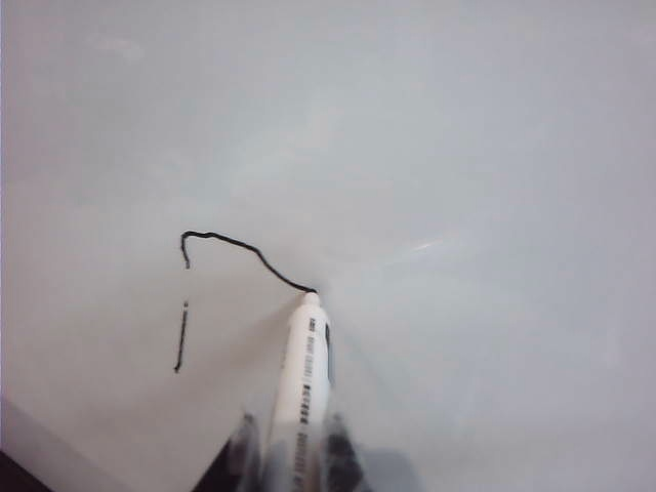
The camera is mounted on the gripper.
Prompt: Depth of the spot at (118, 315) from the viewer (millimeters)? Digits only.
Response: 256

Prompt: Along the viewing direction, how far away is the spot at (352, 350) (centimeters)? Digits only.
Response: 18.8

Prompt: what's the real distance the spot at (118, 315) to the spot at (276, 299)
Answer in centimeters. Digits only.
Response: 10.8

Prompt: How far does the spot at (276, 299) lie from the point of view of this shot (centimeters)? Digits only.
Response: 20.2

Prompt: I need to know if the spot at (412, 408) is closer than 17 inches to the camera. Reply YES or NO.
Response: YES

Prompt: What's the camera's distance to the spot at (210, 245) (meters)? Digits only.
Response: 0.209

